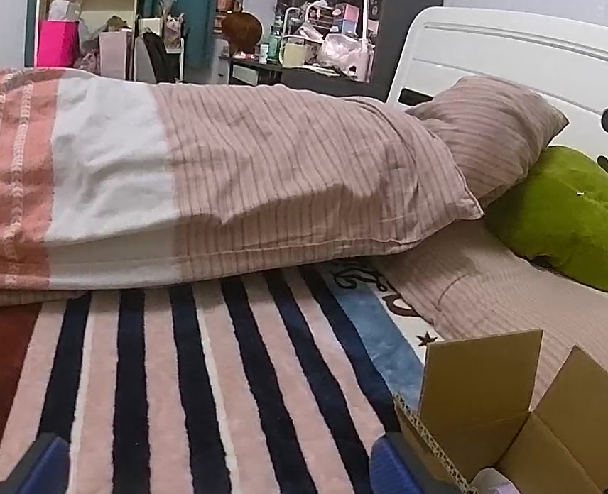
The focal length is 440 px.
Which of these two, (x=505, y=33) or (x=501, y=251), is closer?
(x=501, y=251)

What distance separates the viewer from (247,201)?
0.55 meters

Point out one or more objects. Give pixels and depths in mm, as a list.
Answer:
- folded duvet (94, 186): 495 mm
- cardboard box (535, 464): 297 mm

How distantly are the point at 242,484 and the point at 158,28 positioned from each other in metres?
2.62

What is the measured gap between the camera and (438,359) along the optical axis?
0.27 meters

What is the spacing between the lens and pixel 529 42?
0.93 m

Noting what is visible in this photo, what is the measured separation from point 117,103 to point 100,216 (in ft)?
0.70

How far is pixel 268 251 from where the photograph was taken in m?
0.57

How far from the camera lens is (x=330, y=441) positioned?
38.2 centimetres

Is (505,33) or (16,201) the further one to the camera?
(505,33)

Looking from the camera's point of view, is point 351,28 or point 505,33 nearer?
point 505,33

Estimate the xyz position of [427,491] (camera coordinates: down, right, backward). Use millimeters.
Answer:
(53, 30, -85)

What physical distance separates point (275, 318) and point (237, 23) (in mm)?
2091

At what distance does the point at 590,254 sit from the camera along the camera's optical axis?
1.991 ft

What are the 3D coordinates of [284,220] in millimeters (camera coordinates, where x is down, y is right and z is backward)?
(-35, -25, -567)

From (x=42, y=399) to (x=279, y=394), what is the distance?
240 mm

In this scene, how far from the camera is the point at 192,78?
2.59 meters

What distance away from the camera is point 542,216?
66.4cm
